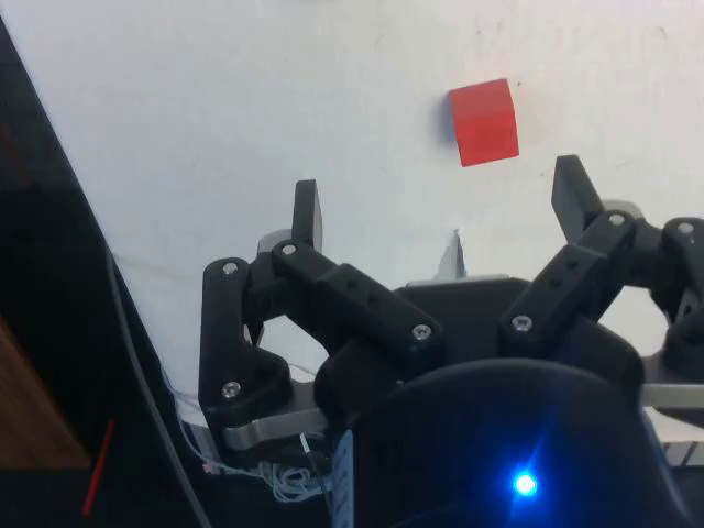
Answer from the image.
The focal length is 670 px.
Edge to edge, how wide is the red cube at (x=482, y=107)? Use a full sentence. The width of the red cube at (x=482, y=107) is 4.8 cm.
